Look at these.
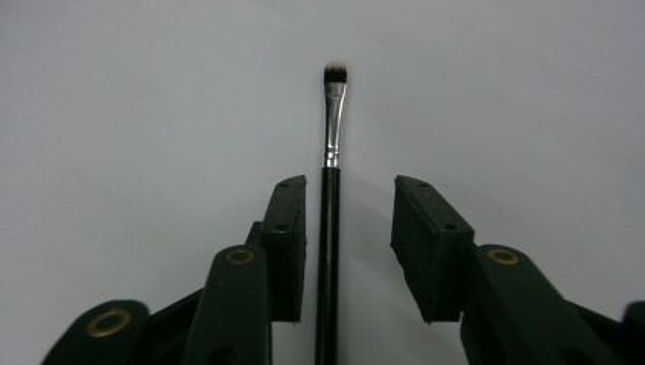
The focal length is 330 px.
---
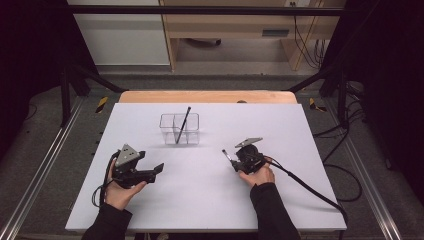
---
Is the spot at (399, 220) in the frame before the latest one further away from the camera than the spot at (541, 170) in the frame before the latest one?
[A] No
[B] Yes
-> [A]
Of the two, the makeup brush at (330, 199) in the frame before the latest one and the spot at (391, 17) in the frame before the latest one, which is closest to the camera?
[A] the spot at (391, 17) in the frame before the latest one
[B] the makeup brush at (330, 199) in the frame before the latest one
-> [B]
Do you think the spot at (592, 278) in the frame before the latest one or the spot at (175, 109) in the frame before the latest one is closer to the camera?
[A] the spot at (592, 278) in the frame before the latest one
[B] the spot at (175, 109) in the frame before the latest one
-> [A]
